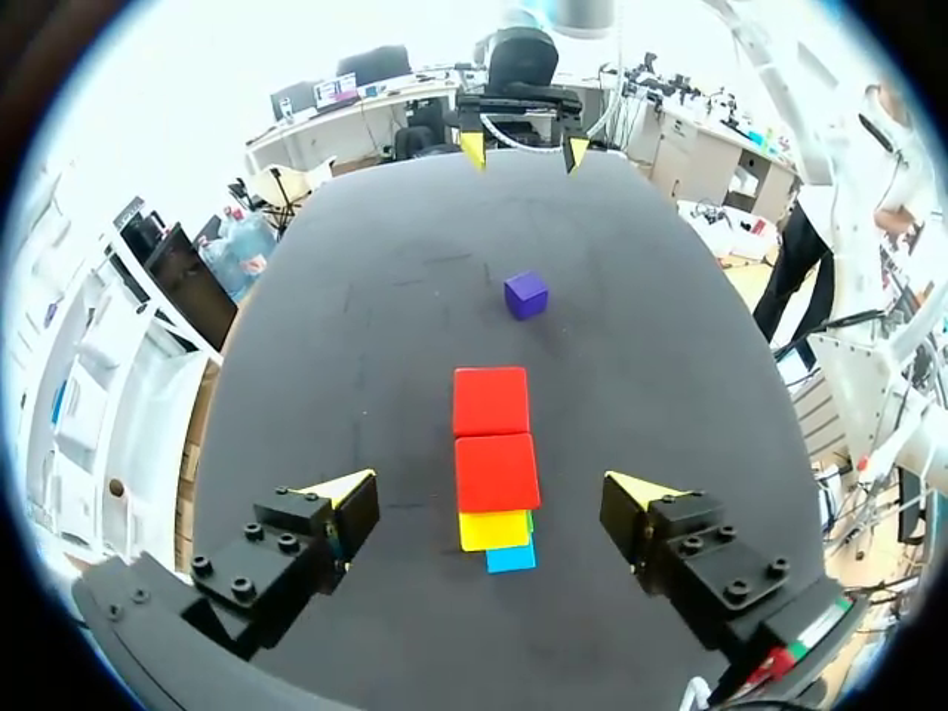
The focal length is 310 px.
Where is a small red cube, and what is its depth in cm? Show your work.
Position in the image: (492, 400)
Edges: (454, 402), (528, 402)
Apparent span = 528 - 454 = 74 px
True span: about 3.1 cm
Depth = focal length * true span / apparent span = 310 * 3.1 / 74 = 13.0 cm
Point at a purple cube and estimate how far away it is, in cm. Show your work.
Position in the image: (525, 289)
Edges: (519, 274), (533, 314)
Apparent span = sqrt((533 - 519)^2 + (314 - 274)^2) = 42 px
True span: about 4.2 cm
Depth = focal length * true span / apparent span = 310 * 4.2 / 42 = 31.0 cm
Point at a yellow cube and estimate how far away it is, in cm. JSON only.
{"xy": [505, 529], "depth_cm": 13.2}
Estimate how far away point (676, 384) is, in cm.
26.0
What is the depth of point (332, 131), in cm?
196.5
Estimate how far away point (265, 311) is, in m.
0.337
